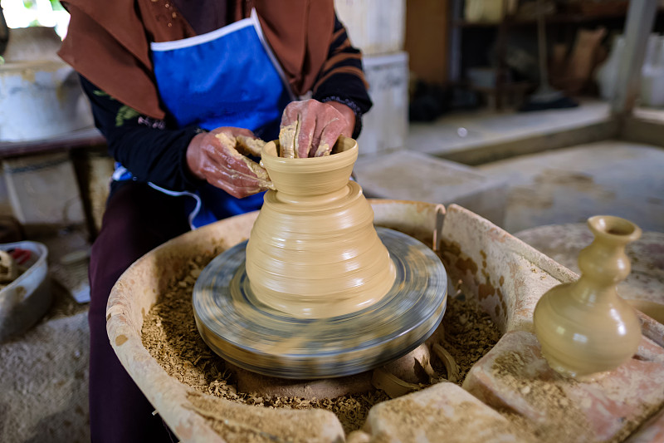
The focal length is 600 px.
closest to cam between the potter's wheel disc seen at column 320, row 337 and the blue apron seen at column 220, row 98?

potter's wheel disc

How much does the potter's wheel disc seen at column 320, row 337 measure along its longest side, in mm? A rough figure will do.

286

